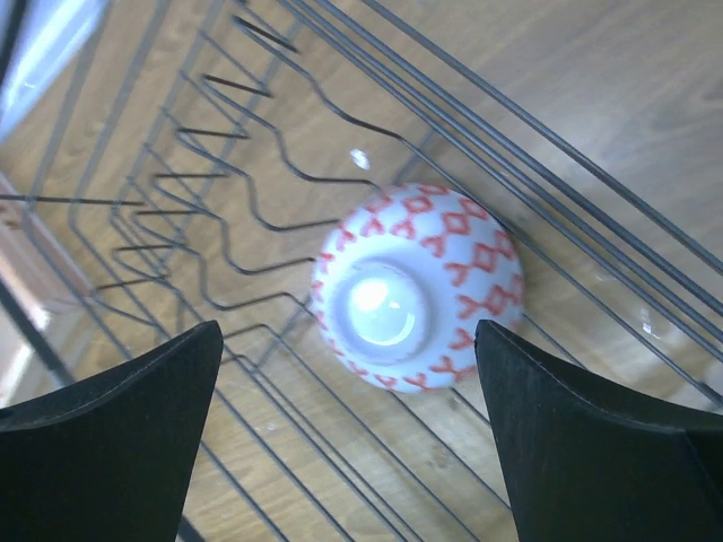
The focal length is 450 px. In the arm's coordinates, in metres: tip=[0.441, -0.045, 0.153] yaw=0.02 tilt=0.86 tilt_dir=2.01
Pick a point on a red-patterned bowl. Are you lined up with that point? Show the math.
Red-patterned bowl: pixel (420, 264)
Going straight down, the gripper lands at: (397, 307)
Gap right in the image ≈ 0.007 m
Gap up in the image ≈ 0.018 m
Image right, in the arm's axes = (cos(yaw), sin(yaw)) = (cos(0.02), sin(0.02)) = (1.000, 0.020)
Image up, in the arm's axes = (-sin(yaw), cos(yaw)) = (-0.020, 1.000)
Move = gap right × image right + gap up × image up = 0.007 × (1.000, 0.020) + 0.018 × (-0.020, 1.000) = (0.007, 0.018) m
Goal = tip + move = (0.441, -0.045) + (0.007, 0.018) = (0.448, -0.027) m
Length of the move = √(0.007² + 0.018²) = 0.019 m
Lined up (within 0.02 m)? 0.019 < 0.02, so yes
